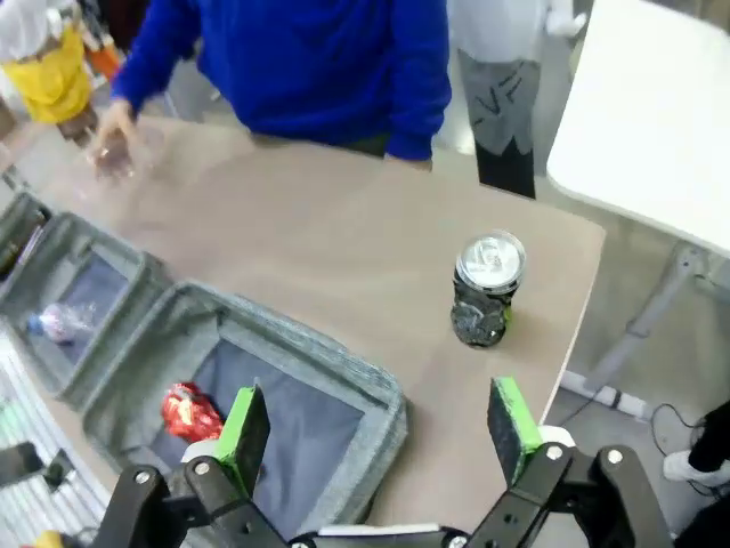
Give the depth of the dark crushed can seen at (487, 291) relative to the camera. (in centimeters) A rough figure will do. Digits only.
31
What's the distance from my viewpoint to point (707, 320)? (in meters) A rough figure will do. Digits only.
1.20
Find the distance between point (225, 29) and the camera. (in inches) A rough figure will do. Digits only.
21
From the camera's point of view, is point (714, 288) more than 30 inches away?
Yes.
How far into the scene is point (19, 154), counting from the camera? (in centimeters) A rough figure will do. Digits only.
161
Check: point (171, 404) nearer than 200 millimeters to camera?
No.
